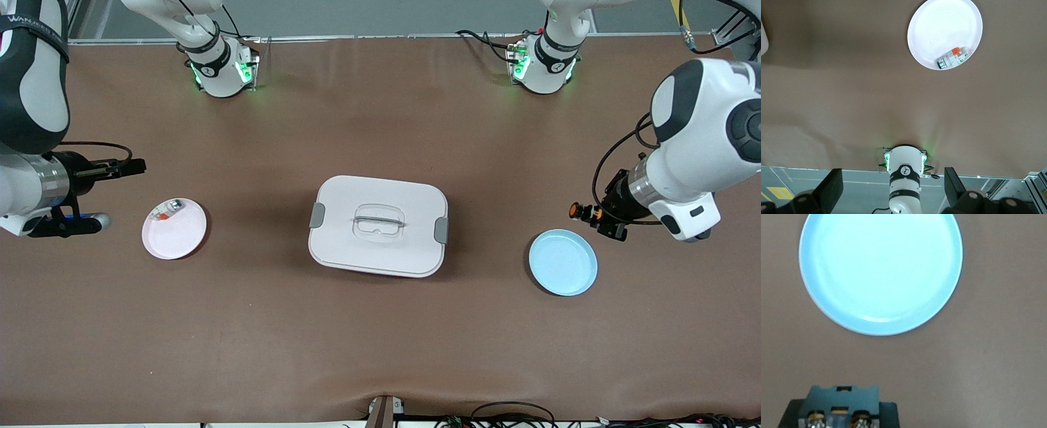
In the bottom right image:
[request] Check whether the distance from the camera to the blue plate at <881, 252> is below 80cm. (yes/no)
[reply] Yes.
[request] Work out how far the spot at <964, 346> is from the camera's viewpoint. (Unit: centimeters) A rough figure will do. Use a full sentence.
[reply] Relative to the camera, the spot at <964, 346> sits at a depth of 48cm.
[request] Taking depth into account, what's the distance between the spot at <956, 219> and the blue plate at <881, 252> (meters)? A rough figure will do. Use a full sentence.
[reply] distance from the spot at <956, 219> to the blue plate at <881, 252> is roughly 0.09m
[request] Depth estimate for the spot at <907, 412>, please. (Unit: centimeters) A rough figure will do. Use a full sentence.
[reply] The spot at <907, 412> lies at roughly 50cm from the camera.
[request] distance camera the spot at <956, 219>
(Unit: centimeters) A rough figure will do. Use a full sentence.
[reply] The range from the camera to the spot at <956, 219> is 45cm.
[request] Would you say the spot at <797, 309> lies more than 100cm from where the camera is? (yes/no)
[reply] No.
